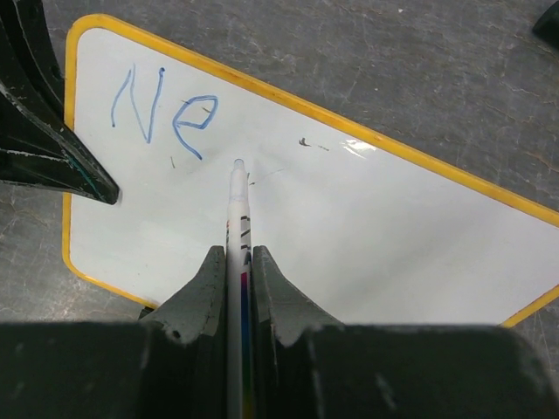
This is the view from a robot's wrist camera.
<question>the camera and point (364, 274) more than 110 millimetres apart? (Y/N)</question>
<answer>Y</answer>
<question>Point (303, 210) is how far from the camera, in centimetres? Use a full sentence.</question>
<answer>Seen from the camera, point (303, 210) lies at a depth of 22.3 centimetres.</answer>
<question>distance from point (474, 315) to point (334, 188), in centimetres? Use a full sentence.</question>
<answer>In the real scene, point (474, 315) and point (334, 188) are separated by 12.5 centimetres, point to point.</answer>
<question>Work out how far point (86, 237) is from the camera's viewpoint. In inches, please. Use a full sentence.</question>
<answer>Looking through the camera, point (86, 237) is about 10.6 inches away.</answer>
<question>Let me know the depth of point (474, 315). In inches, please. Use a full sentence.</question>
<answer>From where the picture was taken, point (474, 315) is about 9.7 inches away.</answer>
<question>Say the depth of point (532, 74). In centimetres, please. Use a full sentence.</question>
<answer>The camera is separated from point (532, 74) by 42.8 centimetres.</answer>
